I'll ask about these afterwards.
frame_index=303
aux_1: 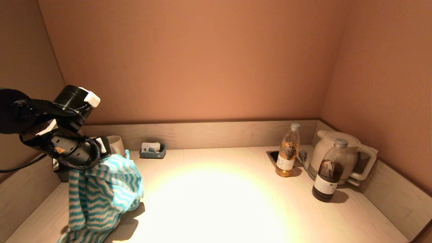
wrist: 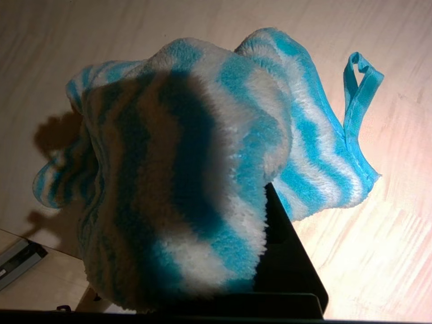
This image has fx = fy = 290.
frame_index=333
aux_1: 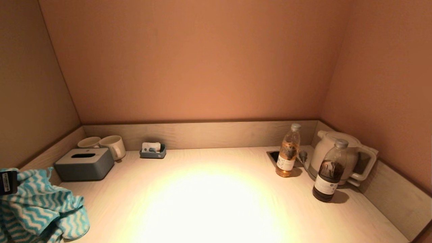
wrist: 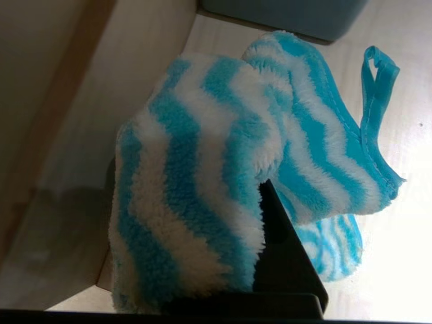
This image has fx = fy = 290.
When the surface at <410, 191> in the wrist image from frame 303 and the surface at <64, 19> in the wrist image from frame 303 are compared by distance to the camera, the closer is the surface at <64, 19> in the wrist image from frame 303.
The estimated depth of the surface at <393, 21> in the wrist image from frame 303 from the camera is 367 mm.
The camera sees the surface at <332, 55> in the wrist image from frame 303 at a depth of 353 mm.
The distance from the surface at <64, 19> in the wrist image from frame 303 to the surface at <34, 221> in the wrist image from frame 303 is 211 mm.
